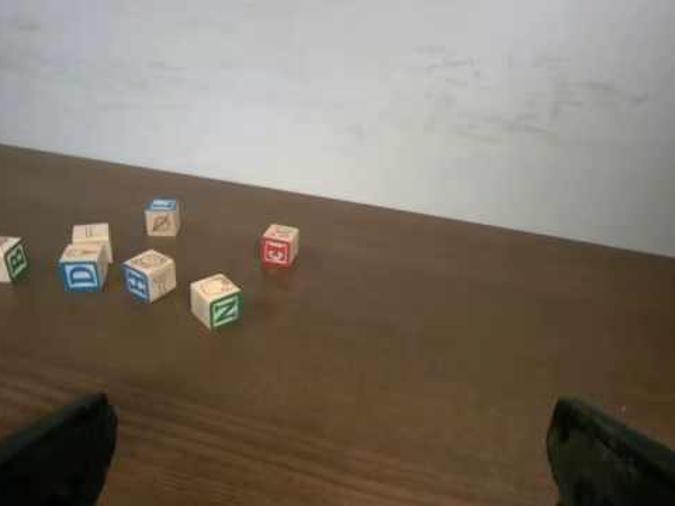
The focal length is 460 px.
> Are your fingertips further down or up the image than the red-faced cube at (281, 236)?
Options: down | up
down
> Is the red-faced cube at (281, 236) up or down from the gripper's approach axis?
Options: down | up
down
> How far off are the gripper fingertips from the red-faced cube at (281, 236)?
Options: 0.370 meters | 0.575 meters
0.370 meters
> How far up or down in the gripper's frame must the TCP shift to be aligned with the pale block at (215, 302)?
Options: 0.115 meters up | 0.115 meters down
0.115 meters down
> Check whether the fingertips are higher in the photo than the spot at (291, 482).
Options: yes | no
yes
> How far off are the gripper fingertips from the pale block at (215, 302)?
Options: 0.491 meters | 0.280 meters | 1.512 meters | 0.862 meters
0.280 meters
